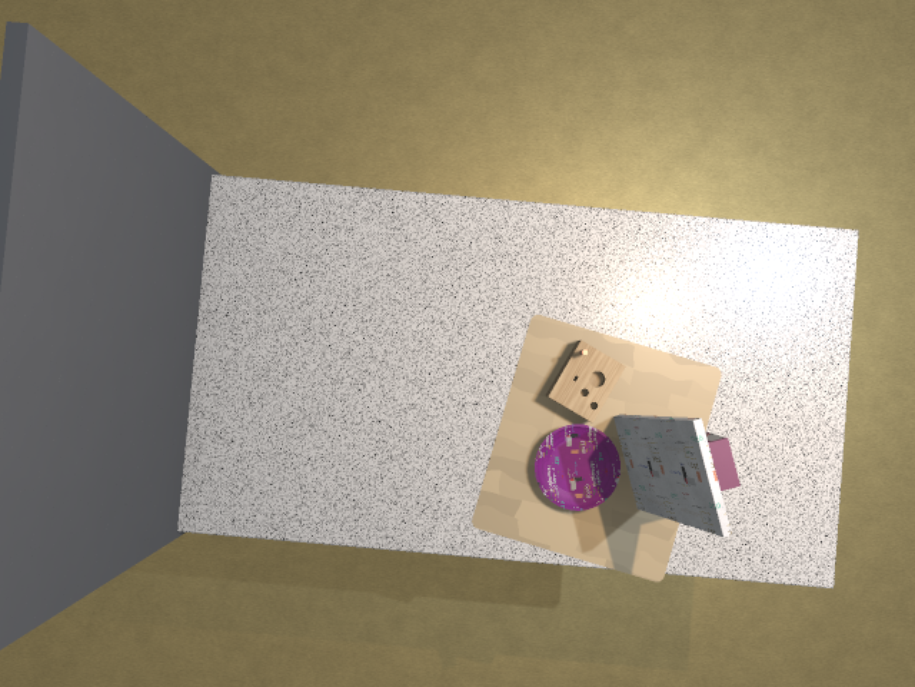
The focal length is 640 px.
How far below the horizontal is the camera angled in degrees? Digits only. 88
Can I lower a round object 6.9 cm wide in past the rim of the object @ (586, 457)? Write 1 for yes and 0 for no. 1
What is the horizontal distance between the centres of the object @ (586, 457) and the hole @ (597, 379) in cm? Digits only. 13.8
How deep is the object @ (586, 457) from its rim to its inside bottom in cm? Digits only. 1.3
